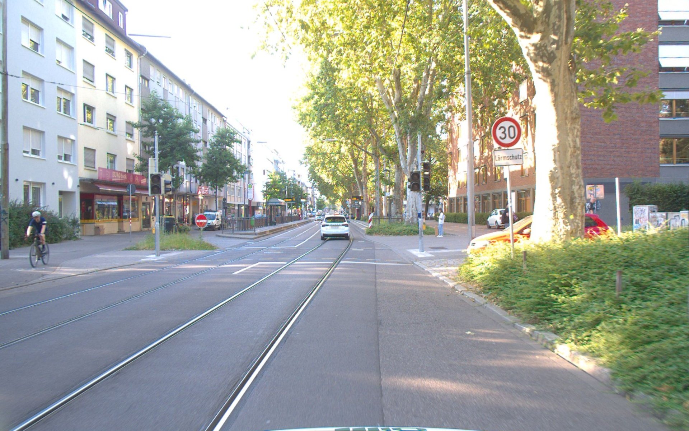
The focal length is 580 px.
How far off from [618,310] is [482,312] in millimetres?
3007

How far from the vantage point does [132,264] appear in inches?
758

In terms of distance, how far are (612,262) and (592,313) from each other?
138cm

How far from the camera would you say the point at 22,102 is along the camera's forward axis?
1216 inches

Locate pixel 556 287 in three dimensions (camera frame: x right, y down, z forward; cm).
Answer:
(295, 103, 826)

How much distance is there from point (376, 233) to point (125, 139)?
22.9 m

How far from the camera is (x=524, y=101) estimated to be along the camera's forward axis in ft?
161

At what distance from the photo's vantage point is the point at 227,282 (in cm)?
1324

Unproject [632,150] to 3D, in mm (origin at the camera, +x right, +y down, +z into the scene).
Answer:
(19238, -3973, 39453)

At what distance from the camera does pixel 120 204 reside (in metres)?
45.8

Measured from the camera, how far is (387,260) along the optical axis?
1915 cm

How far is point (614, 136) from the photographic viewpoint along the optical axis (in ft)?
129

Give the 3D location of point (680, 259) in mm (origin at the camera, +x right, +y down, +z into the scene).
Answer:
(4142, 564, 7261)

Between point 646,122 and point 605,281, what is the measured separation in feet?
121

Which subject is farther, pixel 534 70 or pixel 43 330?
pixel 534 70

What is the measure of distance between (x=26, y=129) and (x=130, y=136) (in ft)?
58.3

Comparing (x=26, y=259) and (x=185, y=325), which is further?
(x=26, y=259)

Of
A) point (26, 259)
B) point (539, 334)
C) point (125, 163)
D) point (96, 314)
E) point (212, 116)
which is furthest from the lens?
point (212, 116)

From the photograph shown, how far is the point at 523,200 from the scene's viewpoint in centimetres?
5083

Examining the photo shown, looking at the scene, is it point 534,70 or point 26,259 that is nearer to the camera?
point 534,70

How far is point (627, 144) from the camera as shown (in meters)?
39.4

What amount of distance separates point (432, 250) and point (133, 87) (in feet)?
114

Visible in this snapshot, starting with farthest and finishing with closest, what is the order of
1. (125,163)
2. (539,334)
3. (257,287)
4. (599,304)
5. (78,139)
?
1. (125,163)
2. (78,139)
3. (257,287)
4. (539,334)
5. (599,304)
